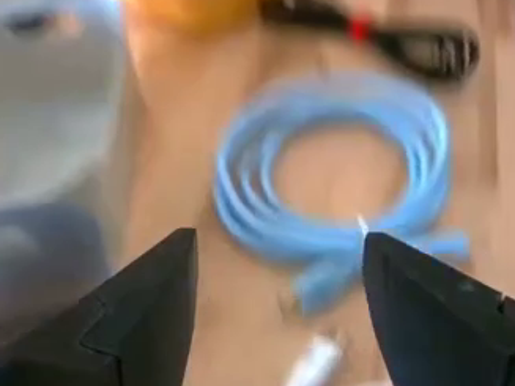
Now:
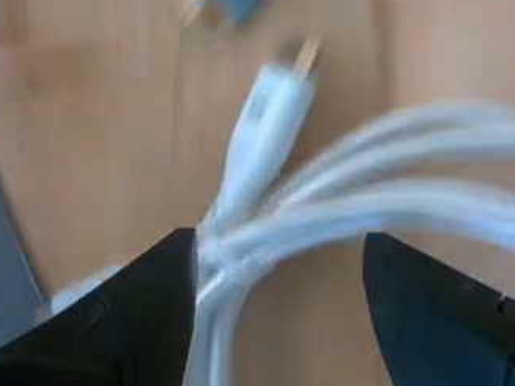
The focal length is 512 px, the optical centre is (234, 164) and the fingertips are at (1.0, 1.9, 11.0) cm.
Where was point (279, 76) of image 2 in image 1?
[325, 342]
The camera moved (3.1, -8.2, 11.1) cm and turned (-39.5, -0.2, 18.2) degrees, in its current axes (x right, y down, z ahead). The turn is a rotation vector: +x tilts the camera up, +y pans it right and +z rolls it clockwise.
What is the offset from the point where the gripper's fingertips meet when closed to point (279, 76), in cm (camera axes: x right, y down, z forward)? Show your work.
In image 1: (325, 342)
Lens distortion: small
With the camera's turn undone = (325, 342) rotated by (39.5, 0.2, -18.2) degrees = (323, -60)
Parallax in y = -60 - 76 = -136 px
Pixels from centre = -60 - 164 = -224 px
Depth = (focal length * move down - pixels from centre * move ahead) / parallax = (512 * (-8.2) - (-224) * 11.1) / (-136) = (-4198.4 - (-2486.4)) / (-136) = -1712 / (-136) = 12.6 cm
Right of the camera = (x - centre x) * depth / focal length = (279 - 234) * 12.6 / 512 = 1.1 cm
Down from the camera = (y - centre y) * depth / focal length = (76 - 164) * 12.6 / 512 = -2.2 cm
From the fingertips = (right, down, depth) - fingertips = (1.1, -2.2, 12.6) - (1.0, 1.9, 11.0) = (0.1, -4.1, 1.6) cm
If I closed now, would that point be between the fingertips? no
